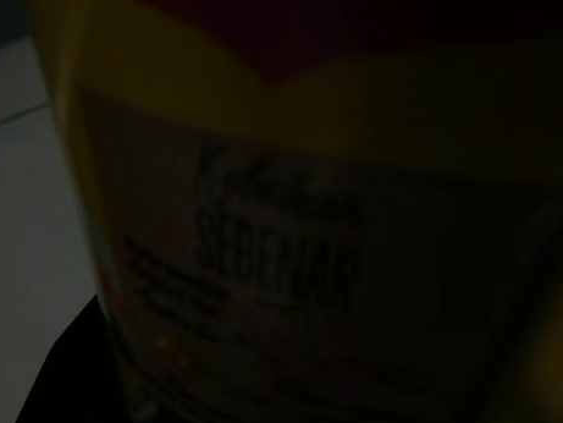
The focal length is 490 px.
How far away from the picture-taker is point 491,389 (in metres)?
0.063

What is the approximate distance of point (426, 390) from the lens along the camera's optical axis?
0.064m

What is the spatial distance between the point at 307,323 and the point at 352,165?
0.021 metres

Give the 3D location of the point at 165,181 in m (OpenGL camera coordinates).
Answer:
(-0.014, 0.004, -0.059)

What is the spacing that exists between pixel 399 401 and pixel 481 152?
1.37 inches

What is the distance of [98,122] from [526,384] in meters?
0.063

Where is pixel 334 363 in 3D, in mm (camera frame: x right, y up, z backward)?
(7, -19, -64)

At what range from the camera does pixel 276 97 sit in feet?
0.169

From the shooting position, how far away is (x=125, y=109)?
0.057 metres

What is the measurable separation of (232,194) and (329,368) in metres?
0.026

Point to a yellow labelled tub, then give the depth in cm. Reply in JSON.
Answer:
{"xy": [342, 197], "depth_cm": 5.4}

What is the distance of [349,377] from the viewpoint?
0.064 meters

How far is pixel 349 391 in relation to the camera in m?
0.066

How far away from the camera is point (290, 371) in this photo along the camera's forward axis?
0.215 ft

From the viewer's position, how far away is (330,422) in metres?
0.069
